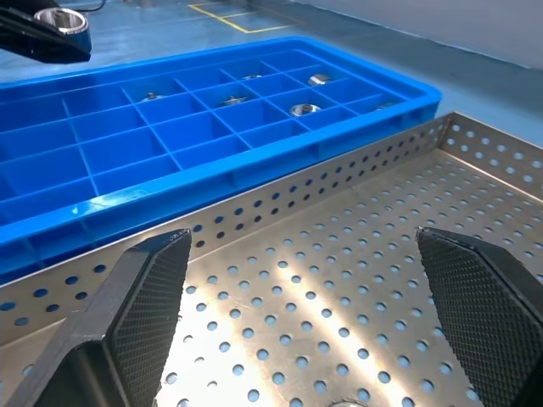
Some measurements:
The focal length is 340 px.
Estimate how far from the lens pixel [150, 211] is. [mm] A rough figure will do. Tell me briefly. Answer: Pixel [150, 211] appears at a camera distance of 227 mm.
Need the closer of pixel [119, 292] and pixel [355, 269] to the camera. Tell me briefly. Answer: Comparing how far pixel [119, 292] and pixel [355, 269] are from the camera, the nearer is pixel [119, 292].
Assess if pixel [75, 232] is at a larger distance from the camera than pixel [194, 73]. Answer: No
